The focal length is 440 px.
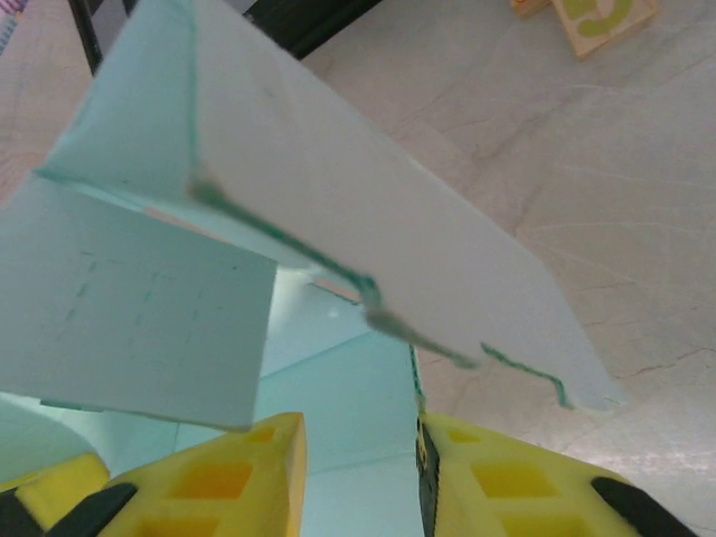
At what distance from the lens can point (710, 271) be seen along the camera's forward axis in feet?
0.580

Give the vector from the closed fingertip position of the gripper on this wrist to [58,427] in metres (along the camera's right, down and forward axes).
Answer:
(-0.122, 0.030, 0.085)

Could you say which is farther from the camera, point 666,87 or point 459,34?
point 459,34

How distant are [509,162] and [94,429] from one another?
0.222m

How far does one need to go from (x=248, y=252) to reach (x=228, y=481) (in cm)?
4.0

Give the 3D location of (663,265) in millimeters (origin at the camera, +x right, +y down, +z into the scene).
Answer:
(132, -2, 185)

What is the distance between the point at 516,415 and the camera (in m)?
0.233

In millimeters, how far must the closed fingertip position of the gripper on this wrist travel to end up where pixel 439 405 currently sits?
178

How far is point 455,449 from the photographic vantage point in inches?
2.88

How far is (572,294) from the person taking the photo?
0.681 ft

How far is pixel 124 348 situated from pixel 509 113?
19.9 centimetres

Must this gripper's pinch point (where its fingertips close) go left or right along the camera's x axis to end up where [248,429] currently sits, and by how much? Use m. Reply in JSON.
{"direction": "left", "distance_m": 0.018}

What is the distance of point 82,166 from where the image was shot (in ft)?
0.224

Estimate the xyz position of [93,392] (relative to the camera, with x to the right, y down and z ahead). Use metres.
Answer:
(-0.038, 0.018, 0.064)

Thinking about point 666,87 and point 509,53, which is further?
point 509,53

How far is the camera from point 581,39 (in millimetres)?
176

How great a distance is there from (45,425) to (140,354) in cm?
15.0

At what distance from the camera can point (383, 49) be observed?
23.9 cm

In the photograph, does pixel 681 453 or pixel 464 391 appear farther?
pixel 464 391

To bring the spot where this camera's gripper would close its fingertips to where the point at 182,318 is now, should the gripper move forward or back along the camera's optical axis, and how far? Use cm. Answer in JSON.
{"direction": "back", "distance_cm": 2.1}

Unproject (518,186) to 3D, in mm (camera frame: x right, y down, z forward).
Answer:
(80, -41, 212)

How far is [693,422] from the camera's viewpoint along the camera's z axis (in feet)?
0.621

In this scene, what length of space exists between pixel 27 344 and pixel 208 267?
0.093 ft

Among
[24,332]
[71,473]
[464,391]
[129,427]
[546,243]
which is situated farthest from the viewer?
[464,391]

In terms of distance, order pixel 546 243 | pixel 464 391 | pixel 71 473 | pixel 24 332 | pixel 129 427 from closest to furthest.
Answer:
pixel 24 332 → pixel 71 473 → pixel 129 427 → pixel 546 243 → pixel 464 391

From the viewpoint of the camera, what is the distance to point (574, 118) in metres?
0.194

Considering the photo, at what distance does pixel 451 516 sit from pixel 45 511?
15.8 cm
